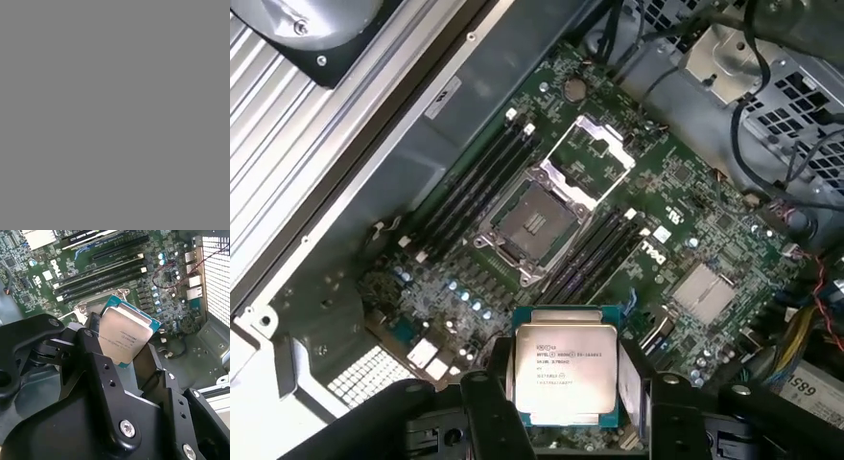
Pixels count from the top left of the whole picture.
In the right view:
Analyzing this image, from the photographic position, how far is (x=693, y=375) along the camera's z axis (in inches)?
13.71

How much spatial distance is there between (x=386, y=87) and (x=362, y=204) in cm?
17.4

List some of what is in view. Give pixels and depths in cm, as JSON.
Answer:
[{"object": "cpu", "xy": [566, 373], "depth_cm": 15.7}, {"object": "green board", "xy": [710, 230], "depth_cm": 34.6}, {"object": "socket", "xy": [529, 220], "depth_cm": 34.5}]

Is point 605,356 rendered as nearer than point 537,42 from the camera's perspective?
Yes

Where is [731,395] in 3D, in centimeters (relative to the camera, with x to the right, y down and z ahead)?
(5.5, 4.6, 10.6)

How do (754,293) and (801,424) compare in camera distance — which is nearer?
(801,424)

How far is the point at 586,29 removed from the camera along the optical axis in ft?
1.152

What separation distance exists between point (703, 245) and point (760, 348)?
0.107 m

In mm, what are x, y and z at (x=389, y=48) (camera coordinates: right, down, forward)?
(-142, -179, 361)

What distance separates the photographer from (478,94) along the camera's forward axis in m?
0.278

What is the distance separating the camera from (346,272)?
1.011 ft

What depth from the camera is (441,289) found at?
35.2 centimetres

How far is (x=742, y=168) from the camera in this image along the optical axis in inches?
13.58

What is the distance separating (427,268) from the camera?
349mm

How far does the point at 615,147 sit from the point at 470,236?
0.492ft

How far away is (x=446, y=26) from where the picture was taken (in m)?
0.190

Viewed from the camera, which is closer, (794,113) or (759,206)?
(794,113)

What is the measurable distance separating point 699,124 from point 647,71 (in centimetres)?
7.0
